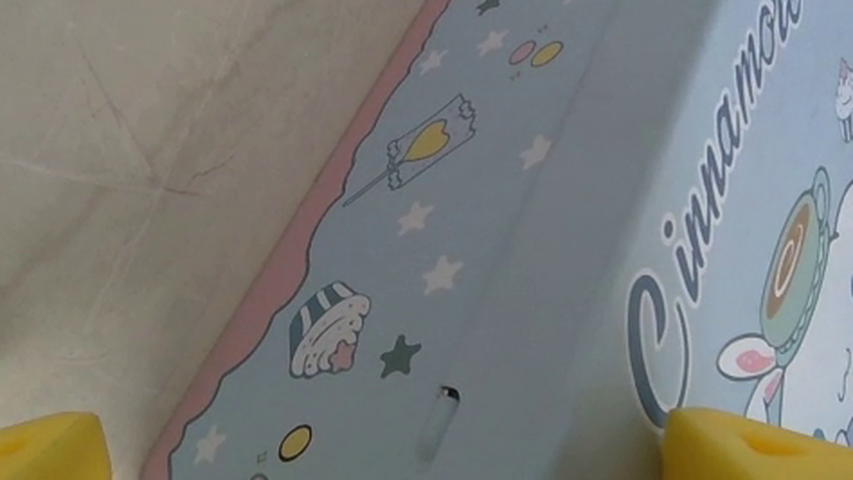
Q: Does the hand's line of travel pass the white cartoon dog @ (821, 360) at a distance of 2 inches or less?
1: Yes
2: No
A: 2
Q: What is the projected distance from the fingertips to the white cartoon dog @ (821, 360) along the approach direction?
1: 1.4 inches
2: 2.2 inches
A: 1
